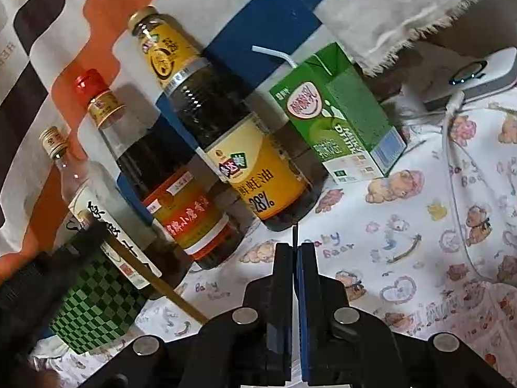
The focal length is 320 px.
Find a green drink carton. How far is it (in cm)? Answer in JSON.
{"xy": [324, 96], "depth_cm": 23.4}
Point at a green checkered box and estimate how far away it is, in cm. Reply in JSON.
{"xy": [101, 308], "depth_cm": 30.9}
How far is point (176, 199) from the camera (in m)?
0.31
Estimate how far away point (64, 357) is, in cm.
41.6
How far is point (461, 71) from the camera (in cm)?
26.1
